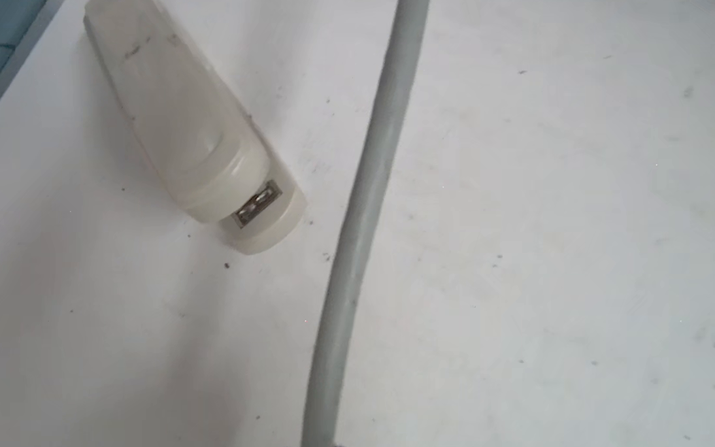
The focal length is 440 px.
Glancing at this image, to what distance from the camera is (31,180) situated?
17.5 centimetres

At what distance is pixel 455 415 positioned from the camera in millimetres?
137

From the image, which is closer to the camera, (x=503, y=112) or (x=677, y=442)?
(x=677, y=442)

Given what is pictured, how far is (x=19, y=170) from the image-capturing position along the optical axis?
0.177 m

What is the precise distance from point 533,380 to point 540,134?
0.237 ft

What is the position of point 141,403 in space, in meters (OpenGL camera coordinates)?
(-0.077, -0.060, -0.150)

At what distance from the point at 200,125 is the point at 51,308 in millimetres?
106

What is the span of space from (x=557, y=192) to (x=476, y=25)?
0.062 m

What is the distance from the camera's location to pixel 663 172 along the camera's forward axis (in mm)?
144

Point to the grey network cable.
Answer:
(371,161)

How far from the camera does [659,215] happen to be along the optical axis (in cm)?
14.1

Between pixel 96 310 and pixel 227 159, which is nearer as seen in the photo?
pixel 227 159

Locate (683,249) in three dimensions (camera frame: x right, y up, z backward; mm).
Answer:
(93, -7, -139)

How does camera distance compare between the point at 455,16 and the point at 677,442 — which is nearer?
the point at 677,442

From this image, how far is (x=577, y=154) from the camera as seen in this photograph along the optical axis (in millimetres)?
148

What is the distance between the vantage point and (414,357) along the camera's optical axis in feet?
0.465

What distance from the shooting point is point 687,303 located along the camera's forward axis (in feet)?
0.446

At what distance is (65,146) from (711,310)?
0.765 feet
